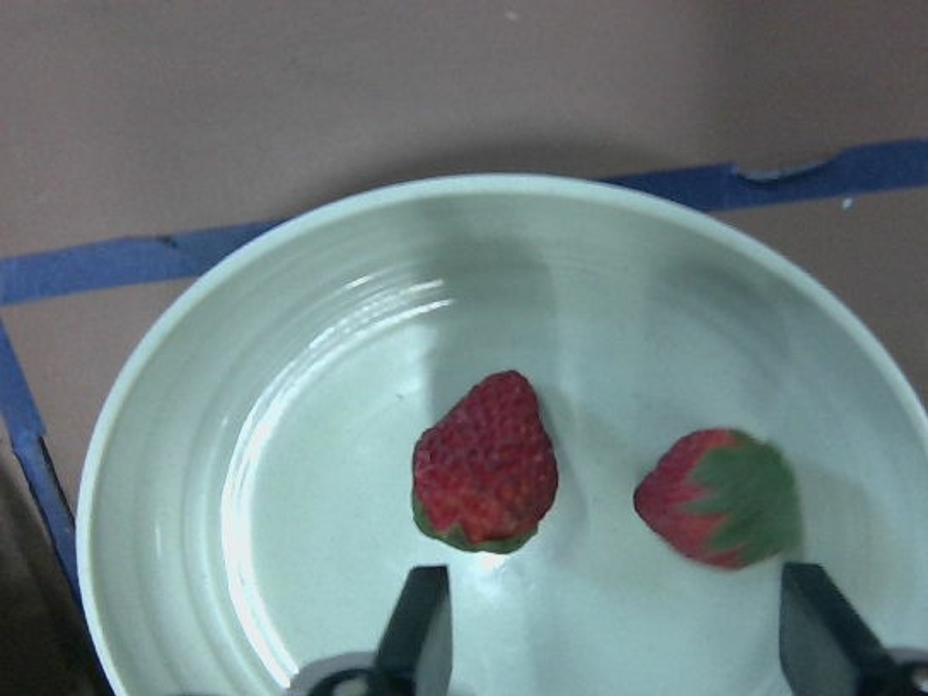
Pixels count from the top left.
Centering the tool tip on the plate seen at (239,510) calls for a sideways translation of 9 centimeters left.
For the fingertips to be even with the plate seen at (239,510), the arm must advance 3 centimeters.
